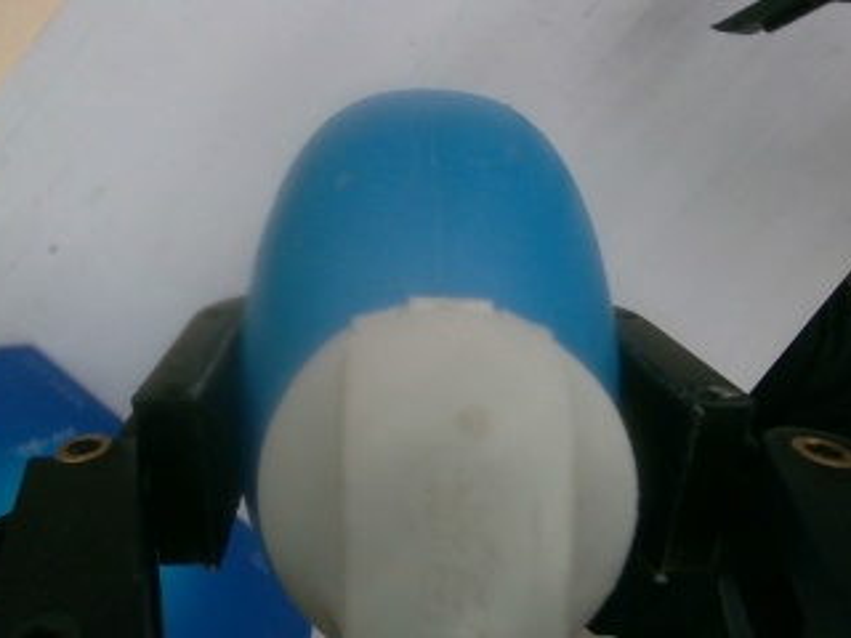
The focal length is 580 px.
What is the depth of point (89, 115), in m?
0.37
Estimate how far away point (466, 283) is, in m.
0.07
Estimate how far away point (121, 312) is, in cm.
37.7
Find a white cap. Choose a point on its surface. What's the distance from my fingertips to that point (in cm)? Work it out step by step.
Where the fingertips would meet: at (405, 357), depth ≈ 11.4 cm
White cap: at (448, 493), depth ≈ 5.5 cm
Forward = object depth - fingertip depth = 5.5 - 11.4 = -5.9 cm
Right of the fingertips ≈ -0.1 cm
Down from the fingertips ≈ 0.9 cm
Distance = √(forward² + right² + down²) = √((-5.9)² + (-0.1)² + 0.9²) = 6.0 cm
